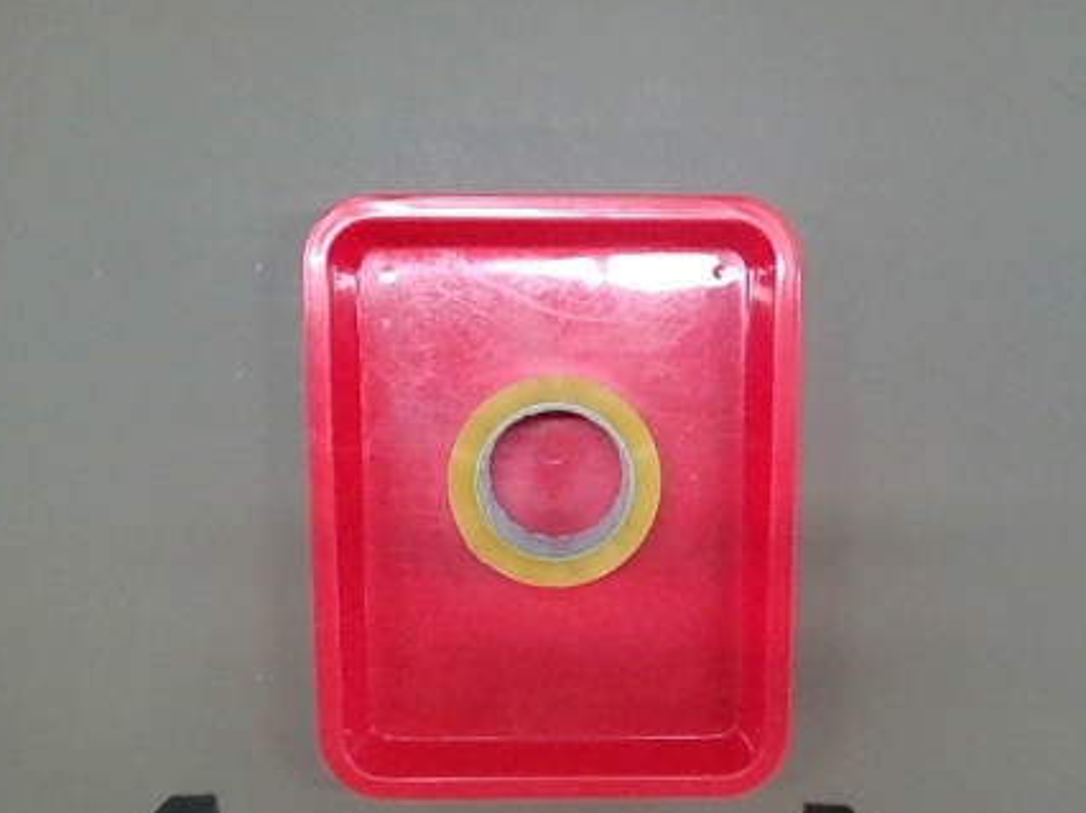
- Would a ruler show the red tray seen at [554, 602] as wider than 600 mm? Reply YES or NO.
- NO
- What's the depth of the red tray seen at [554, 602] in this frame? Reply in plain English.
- The distance from the camera to the red tray seen at [554, 602] is 573 mm.
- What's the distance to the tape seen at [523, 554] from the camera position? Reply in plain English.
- The z-distance from the camera to the tape seen at [523, 554] is 517 mm.
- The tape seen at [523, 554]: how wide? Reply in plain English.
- Measured across, the tape seen at [523, 554] comes to 110 mm.
